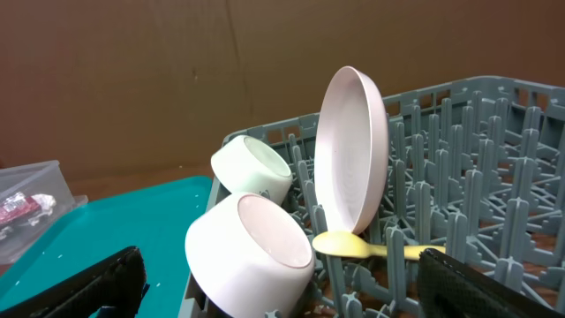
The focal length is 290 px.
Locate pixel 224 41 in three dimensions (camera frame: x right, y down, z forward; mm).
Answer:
(-108, -228, 559)

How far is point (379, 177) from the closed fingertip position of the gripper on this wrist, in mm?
157

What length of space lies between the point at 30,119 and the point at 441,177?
894 millimetres

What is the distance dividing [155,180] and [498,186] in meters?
0.641

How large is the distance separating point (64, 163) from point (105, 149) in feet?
0.463

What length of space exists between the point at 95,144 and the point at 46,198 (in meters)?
0.173

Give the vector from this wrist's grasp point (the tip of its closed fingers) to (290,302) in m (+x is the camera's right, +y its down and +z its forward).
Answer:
(0.008, 0.079, 0.129)

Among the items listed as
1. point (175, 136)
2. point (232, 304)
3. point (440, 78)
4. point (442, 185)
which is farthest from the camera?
point (175, 136)

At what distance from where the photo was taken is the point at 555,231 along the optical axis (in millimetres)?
288

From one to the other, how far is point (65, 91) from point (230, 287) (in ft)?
2.237

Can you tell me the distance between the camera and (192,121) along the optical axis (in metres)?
0.646

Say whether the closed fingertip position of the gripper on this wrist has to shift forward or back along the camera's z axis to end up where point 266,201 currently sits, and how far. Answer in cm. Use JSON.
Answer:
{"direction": "forward", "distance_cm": 18.6}

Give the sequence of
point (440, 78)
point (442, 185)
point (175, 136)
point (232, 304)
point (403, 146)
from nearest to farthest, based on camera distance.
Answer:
point (232, 304) < point (442, 185) < point (403, 146) < point (440, 78) < point (175, 136)

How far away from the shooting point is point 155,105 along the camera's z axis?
0.639 meters

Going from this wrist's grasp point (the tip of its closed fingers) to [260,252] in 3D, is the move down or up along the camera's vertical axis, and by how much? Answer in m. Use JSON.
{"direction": "down", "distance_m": 0.035}

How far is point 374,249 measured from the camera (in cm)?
24.5

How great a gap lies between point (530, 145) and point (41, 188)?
0.837 m

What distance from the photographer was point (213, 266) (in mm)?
212

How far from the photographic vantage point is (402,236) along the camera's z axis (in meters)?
0.230

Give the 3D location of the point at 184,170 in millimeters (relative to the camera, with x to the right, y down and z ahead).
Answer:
(-230, 29, 688)

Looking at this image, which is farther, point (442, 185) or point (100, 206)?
point (100, 206)

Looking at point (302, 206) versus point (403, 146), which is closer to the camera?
point (302, 206)

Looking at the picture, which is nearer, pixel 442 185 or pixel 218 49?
pixel 442 185

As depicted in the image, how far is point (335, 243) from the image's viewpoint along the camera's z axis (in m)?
0.230

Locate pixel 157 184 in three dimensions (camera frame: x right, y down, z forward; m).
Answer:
(-0.275, 0.059, 0.643)

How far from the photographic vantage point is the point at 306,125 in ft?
1.693

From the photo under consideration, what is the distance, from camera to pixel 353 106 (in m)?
0.320
